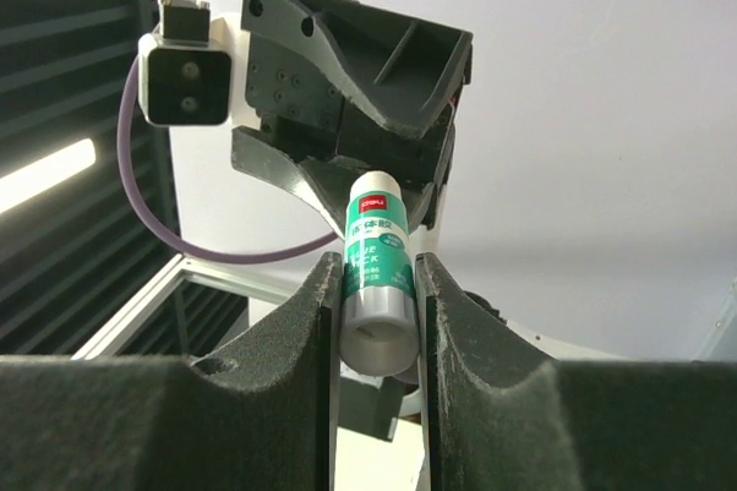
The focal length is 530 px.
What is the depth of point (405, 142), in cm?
25.0
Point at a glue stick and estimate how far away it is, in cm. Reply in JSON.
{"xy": [378, 309], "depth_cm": 12.3}
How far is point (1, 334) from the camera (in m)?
2.135
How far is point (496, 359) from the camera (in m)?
0.083
